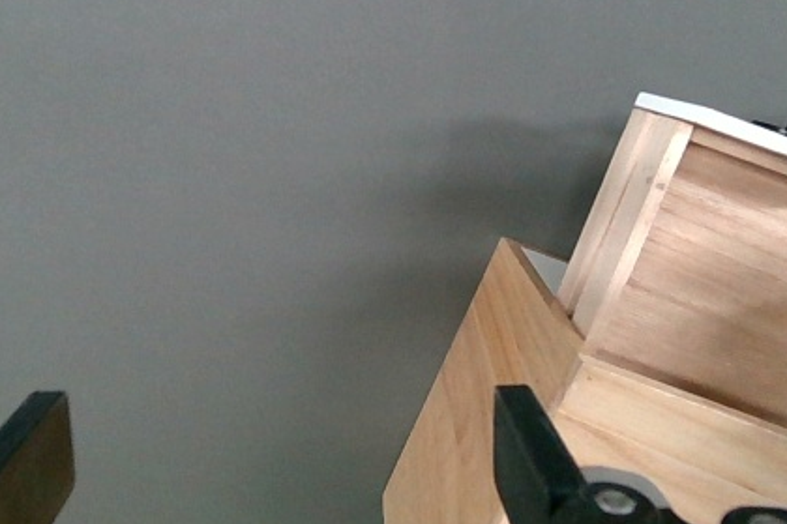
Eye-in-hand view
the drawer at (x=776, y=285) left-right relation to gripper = right
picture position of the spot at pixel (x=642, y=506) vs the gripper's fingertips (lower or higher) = lower
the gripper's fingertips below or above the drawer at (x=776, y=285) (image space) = below
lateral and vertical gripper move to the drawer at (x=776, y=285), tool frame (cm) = right: 29.2; down: 4.2
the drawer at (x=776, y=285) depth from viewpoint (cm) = 45.6
